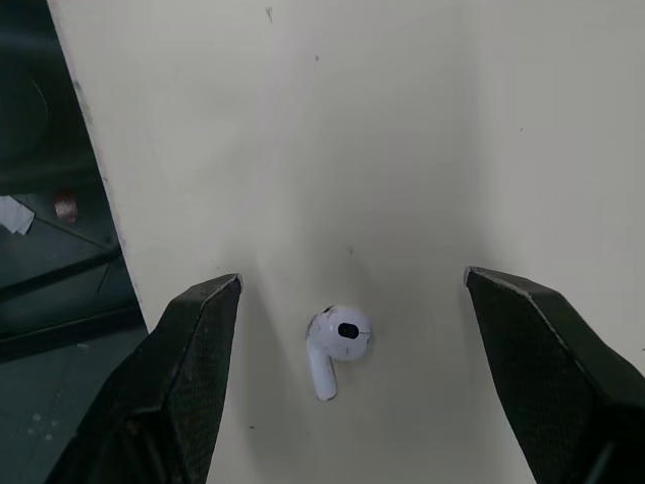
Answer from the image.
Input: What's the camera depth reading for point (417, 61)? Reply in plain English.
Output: Approximately 109 mm.
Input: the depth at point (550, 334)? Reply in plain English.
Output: The camera is 66 mm from point (550, 334).
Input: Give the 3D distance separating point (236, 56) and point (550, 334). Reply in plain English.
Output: Close to 97 mm.
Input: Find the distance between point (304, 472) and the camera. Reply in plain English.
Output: Point (304, 472) sits about 129 mm away.
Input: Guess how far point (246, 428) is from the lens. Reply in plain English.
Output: It's 125 mm away.
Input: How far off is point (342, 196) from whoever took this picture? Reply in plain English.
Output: Estimated at 114 mm.
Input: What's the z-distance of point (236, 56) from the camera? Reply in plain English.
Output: 105 mm or so.
